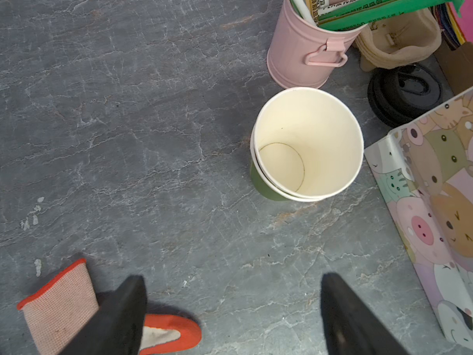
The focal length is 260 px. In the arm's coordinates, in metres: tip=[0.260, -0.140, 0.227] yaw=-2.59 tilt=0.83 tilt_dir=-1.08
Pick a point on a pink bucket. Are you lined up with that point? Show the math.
Pink bucket: at (310, 44)
Going straight down, the gripper lands at: (213, 261)
Error right in the picture ≈ 0.097 m
Error up in the picture ≈ 0.202 m
Picture right, in the arm's axes = (cos(yaw), sin(yaw)) = (cos(-2.59), sin(-2.59)) = (-0.852, -0.524)
Picture up, in the arm's axes = (-sin(yaw), cos(yaw)) = (0.524, -0.852)
Move = error right * picture right + error up * picture up = 0.097 * (-0.852, -0.524) + 0.202 * (0.524, -0.852) = (0.023, -0.223) m
Target = tip + move = (0.260, -0.140) + (0.023, -0.223) = (0.283, -0.363) m
Distance to move = sqrt(0.023^2 + (-0.223)^2) = 0.224 m
Lined up (within 0.02 m)? 0.224 >= 0.02, so no
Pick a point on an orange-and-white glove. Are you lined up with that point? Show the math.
Orange-and-white glove: at (59, 300)
Going straight down, the gripper lands at: (213, 261)
Error right in the picture ≈ -0.152 m
Error up in the picture ≈ -0.032 m
Picture right, in the arm's axes = (cos(yaw), sin(yaw)) = (cos(-2.59), sin(-2.59)) = (-0.852, -0.524)
Picture up, in the arm's axes = (-sin(yaw), cos(yaw)) = (0.524, -0.852)
Move = error right * picture right + error up * picture up = -0.152 * (-0.852, -0.524) + (-0.032) * (0.524, -0.852) = (0.113, 0.107) m
Target = tip + move = (0.260, -0.140) + (0.113, 0.107) = (0.373, -0.033) m
Distance to move = sqrt(0.113^2 + 0.107^2) = 0.156 m
Lined up (within 0.02 m)? 0.156 >= 0.02, so no
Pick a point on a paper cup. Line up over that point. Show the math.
Paper cup: at (307, 142)
Going straight down, the gripper lands at: (213, 261)
Error right in the picture ≈ 0.100 m
Error up in the picture ≈ 0.115 m
Picture right, in the arm's axes = (cos(yaw), sin(yaw)) = (cos(-2.59), sin(-2.59)) = (-0.852, -0.524)
Picture up, in the arm's axes = (-sin(yaw), cos(yaw)) = (0.524, -0.852)
Move = error right * picture right + error up * picture up = 0.100 * (-0.852, -0.524) + 0.115 * (0.524, -0.852) = (-0.025, -0.150) m
Target = tip + move = (0.260, -0.140) + (-0.025, -0.150) = (0.235, -0.290) m
Distance to move = sqrt((-0.025)^2 + (-0.150)^2) = 0.152 m
Lined up before moving (within 0.02 m)? 0.152 >= 0.02, so no
